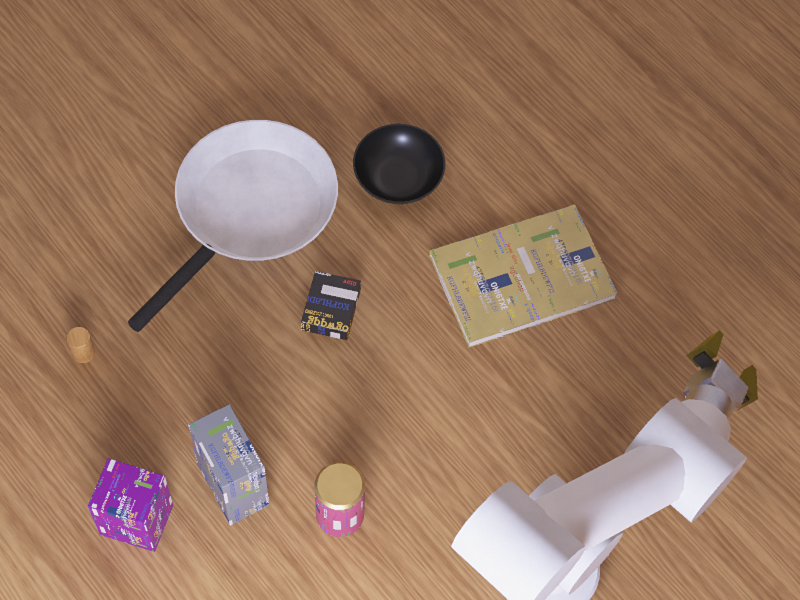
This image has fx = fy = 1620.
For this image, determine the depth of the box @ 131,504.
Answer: 2.08 meters
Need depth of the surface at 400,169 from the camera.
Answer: 2.45 meters
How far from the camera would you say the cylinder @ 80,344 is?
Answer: 2.25 meters
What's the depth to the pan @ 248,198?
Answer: 2.42 meters
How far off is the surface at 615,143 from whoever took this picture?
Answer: 2.49 meters
